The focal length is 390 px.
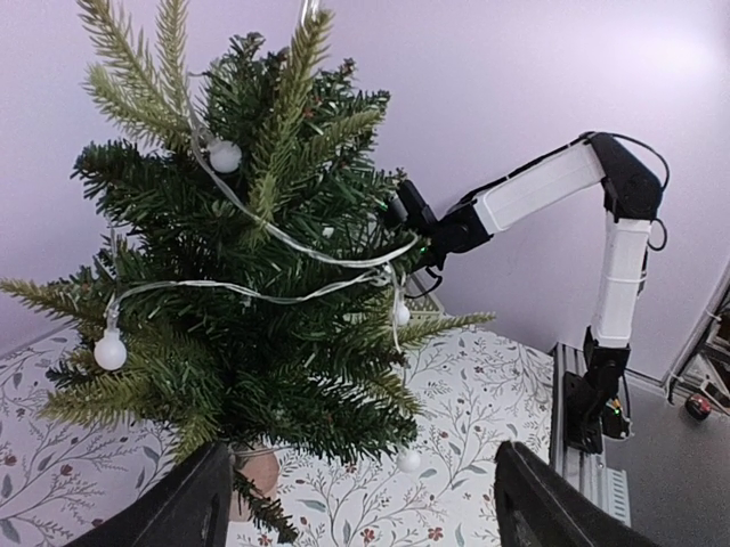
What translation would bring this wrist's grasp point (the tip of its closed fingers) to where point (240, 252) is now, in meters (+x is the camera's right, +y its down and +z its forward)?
(-0.060, -0.059, 0.090)

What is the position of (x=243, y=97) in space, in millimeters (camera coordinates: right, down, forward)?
(-56, -81, 167)

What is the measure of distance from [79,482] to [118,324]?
11.78 inches

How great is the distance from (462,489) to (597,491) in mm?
208

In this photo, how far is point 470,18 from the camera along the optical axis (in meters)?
0.63

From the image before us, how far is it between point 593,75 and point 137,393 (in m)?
0.79

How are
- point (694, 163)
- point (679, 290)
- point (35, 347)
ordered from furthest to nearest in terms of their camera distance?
point (679, 290) → point (694, 163) → point (35, 347)

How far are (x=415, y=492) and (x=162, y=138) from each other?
0.42 m

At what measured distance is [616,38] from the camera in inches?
20.60

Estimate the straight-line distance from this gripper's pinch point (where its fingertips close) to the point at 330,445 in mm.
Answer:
92

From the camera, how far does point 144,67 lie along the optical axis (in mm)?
128

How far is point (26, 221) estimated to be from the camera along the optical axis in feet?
1.29

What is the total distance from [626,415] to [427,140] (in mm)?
658

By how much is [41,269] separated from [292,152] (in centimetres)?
51.2

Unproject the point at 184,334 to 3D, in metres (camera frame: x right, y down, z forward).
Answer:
(-0.097, 0.036, 0.195)

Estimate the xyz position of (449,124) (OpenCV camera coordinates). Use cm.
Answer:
(17.5, -28.4, 72.3)

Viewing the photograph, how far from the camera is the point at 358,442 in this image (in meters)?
0.18

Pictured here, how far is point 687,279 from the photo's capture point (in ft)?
1.95

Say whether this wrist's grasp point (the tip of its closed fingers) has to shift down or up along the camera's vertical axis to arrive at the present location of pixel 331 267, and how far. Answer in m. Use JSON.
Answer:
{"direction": "up", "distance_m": 0.052}

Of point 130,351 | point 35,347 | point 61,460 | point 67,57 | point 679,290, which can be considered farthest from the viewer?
point 679,290

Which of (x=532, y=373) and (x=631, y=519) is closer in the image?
(x=631, y=519)

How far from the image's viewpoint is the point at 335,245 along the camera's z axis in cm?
21.5

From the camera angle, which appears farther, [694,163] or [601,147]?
[694,163]

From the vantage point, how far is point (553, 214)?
688 millimetres

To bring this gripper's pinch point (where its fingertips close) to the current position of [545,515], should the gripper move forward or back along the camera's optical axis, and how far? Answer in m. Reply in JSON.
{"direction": "back", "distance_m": 0.032}

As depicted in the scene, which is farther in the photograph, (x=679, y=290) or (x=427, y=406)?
(x=679, y=290)

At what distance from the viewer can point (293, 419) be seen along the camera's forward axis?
177mm
